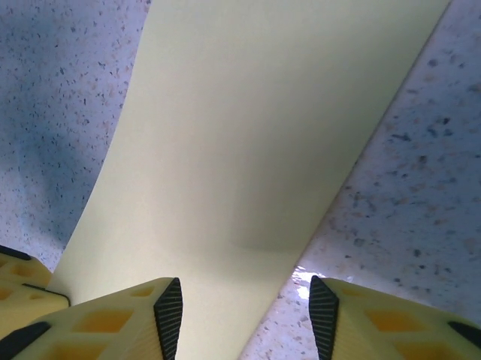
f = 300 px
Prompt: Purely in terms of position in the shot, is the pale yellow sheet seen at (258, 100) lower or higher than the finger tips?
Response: The pale yellow sheet seen at (258, 100) is higher in the shot.

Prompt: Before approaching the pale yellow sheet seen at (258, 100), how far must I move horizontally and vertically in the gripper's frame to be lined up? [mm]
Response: Go 5 millimeters to the right and 50 millimeters up.

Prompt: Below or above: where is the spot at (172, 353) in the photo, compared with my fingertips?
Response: In the photo, the spot at (172, 353) is below the fingertips.

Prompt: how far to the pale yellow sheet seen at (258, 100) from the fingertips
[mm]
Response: Around 71 millimeters, I'd say.

